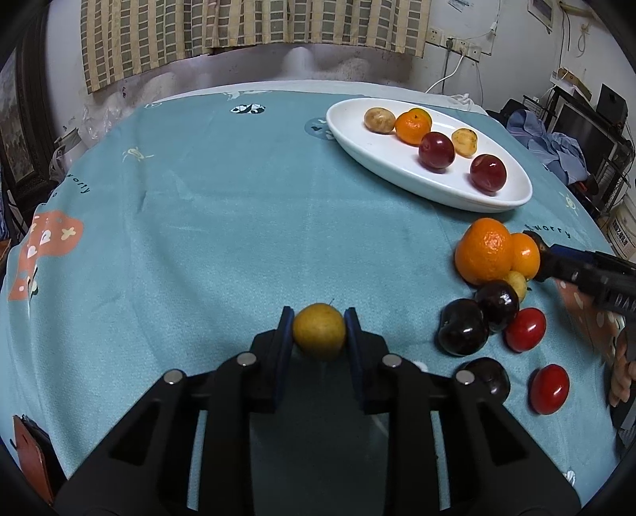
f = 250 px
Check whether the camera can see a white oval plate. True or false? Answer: True
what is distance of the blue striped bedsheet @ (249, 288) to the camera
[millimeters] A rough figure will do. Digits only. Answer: No blue striped bedsheet visible
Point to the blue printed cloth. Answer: (198, 218)
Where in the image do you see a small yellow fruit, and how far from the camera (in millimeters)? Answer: (318, 336), 98 mm
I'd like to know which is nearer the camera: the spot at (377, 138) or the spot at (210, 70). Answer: spot at (377, 138)
